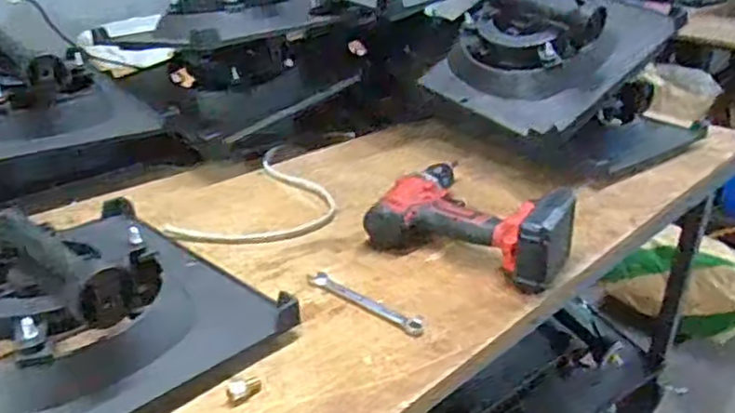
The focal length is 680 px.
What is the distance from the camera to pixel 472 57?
3.102 ft

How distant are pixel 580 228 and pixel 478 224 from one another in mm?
179

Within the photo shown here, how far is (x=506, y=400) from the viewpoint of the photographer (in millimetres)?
1012

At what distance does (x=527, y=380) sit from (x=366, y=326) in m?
0.510

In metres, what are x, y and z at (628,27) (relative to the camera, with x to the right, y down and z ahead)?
(0.341, -0.234, 0.882)

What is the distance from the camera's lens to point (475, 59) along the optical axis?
948 mm

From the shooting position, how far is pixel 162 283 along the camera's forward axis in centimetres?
58.7

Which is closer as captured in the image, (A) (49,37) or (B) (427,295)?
(B) (427,295)

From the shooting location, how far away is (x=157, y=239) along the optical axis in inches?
27.31

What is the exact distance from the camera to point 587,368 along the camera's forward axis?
1073 millimetres

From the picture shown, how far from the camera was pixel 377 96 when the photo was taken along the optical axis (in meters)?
1.086

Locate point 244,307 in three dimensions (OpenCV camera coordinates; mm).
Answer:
(-107, 88, 586)

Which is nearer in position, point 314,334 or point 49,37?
point 314,334

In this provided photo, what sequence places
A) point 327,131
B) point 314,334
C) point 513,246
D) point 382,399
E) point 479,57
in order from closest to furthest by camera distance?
point 382,399 < point 314,334 < point 513,246 < point 479,57 < point 327,131

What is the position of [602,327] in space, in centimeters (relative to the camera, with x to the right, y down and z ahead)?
(40.6, 21.0, 116.7)

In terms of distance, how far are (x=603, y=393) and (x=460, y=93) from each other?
21.80 inches

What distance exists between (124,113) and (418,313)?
0.495m

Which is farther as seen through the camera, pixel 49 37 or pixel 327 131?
pixel 49 37

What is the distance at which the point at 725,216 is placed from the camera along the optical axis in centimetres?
238.7

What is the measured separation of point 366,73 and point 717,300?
1172 mm

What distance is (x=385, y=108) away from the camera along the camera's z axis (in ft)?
3.568

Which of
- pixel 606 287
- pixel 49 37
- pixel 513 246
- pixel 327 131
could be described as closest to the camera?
pixel 513 246

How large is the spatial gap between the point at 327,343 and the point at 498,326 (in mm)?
153
